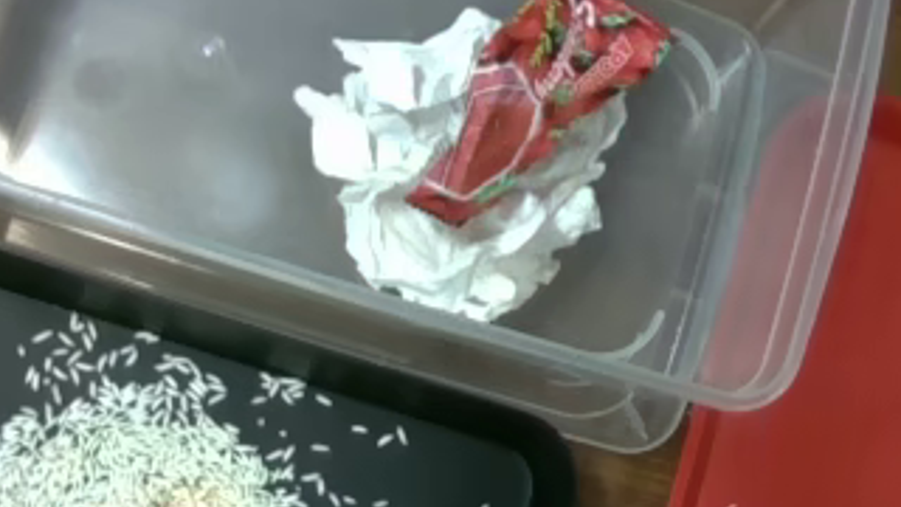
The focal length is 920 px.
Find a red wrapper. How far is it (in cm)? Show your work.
Position in the image: (584, 43)
Opposite edges: (479, 56), (559, 135)
Size in the image = √((559 − 479)² + (135 − 56)²) = 112 px
Physical size ≈ 4.1 cm
Distance = focal length × physical size / size in the image = 920 × 4.1 / 112 = 33.7 cm
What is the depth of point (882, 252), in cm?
39.3
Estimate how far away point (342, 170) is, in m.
0.312
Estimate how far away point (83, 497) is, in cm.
31.9
